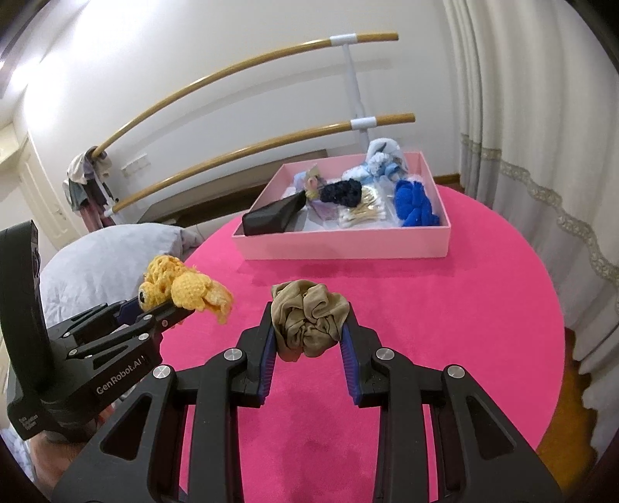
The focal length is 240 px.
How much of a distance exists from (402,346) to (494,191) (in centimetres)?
141.7

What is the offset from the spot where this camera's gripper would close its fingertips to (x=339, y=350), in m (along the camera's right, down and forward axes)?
(0.029, 0.058, 0.081)

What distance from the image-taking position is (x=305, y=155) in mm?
1397

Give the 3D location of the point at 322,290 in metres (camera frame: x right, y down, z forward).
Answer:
(0.007, 0.019, 0.107)

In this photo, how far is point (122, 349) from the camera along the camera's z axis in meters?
0.09

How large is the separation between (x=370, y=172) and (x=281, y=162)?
117.1cm

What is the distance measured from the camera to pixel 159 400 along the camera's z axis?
48mm

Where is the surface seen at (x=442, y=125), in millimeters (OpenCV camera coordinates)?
(919, -845, 1272)

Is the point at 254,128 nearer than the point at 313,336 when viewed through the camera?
No

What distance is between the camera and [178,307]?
0.14 meters

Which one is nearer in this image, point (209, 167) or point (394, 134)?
point (209, 167)

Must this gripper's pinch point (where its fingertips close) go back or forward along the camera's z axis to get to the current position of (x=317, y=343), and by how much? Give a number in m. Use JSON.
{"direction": "back", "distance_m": 0.030}

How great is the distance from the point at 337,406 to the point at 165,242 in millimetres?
625

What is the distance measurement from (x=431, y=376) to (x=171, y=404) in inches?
3.29

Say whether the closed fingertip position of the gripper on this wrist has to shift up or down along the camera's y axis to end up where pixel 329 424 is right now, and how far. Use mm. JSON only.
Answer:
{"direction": "down", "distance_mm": 107}

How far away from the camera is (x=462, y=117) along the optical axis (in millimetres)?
1077

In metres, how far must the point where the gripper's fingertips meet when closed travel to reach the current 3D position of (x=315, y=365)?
0.10

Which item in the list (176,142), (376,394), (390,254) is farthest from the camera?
(176,142)

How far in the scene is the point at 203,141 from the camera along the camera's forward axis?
4.496ft

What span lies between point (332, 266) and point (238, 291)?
0.408ft

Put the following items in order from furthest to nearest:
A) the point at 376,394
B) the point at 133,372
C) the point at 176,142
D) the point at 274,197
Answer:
the point at 176,142 → the point at 274,197 → the point at 133,372 → the point at 376,394

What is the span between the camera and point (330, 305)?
105 mm

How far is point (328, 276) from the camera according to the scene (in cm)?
28.2

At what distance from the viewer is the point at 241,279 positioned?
0.32 meters

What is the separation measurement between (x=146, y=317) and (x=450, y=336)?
0.813 ft

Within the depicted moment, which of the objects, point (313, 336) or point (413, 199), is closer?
point (313, 336)

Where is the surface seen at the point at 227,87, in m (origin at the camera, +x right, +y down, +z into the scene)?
(-0.482, -0.982, 1.149)
